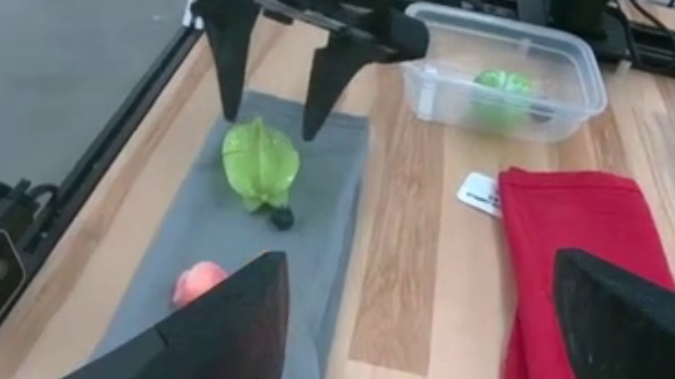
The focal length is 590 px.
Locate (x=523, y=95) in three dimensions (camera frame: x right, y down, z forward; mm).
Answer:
(147, -75, 457)

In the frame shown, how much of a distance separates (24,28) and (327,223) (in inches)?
76.30

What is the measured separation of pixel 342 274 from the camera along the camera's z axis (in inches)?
14.76

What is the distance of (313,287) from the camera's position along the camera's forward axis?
356 mm

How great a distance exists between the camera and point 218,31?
0.359 metres

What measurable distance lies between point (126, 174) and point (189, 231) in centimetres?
7.2

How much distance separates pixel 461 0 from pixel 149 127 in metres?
0.345

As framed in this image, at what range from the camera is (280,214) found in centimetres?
38.7

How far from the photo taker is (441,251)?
1.311 feet

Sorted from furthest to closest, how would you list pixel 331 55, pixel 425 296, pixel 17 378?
pixel 331 55 → pixel 425 296 → pixel 17 378

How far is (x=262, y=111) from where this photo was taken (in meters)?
0.454

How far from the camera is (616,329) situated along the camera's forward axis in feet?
0.277

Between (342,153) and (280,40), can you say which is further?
(280,40)

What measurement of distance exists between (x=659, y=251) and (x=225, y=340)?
0.414 metres

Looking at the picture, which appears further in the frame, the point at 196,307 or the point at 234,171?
the point at 234,171

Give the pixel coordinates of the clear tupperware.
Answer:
(556,57)

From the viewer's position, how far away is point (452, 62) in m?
0.566

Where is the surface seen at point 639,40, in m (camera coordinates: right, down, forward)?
(0.334, -0.164, 0.626)
